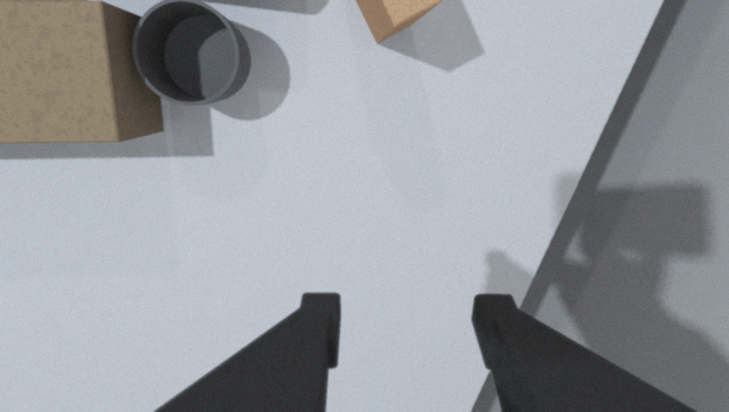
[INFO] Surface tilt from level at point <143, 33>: 89°
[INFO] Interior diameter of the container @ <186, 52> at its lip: 0.043 meters
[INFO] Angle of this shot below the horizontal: 76°
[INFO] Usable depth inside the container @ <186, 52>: 0.036 meters
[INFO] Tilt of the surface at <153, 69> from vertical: 1°
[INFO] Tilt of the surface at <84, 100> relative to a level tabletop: 0°
